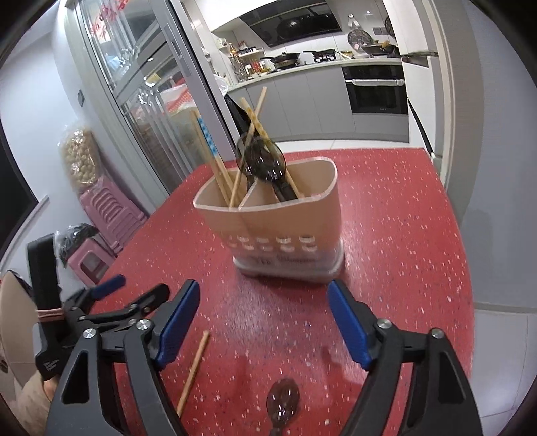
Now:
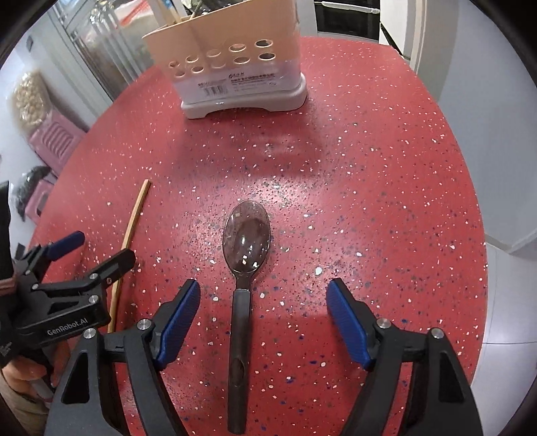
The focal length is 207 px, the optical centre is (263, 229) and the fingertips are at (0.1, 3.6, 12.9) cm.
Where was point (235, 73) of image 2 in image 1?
[282, 255]
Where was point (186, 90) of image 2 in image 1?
[238, 255]
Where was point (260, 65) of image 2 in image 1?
[304, 253]
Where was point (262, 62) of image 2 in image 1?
[305, 251]
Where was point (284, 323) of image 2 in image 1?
out of view
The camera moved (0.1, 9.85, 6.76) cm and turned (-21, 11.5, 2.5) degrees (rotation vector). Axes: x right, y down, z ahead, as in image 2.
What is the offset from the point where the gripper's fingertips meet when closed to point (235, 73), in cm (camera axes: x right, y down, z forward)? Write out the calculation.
Match in image 1: (282, 255)
Lens distortion: too large to triangulate
Estimated depth ≈ 16.1 cm
Right of the camera ≈ -2.7 cm
Down from the camera ≈ -15.4 cm
Offset = (right, down, depth) - fingertips = (-2.7, -15.4, 16.1) - (0.1, 3.6, 12.9) = (-2.8, -19.0, 3.2) cm
Between the fingers? no
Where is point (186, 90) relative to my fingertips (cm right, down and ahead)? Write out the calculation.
Match in image 1: (238, 255)
Lens distortion: too large to triangulate
Estimated depth ≈ 18.5 cm
Right of the camera ≈ -8.8 cm
Down from the camera ≈ -15.8 cm
Offset = (right, down, depth) - fingertips = (-8.8, -15.8, 18.5) - (0.1, 3.6, 12.9) = (-8.9, -19.4, 5.6) cm
Between the fingers? no
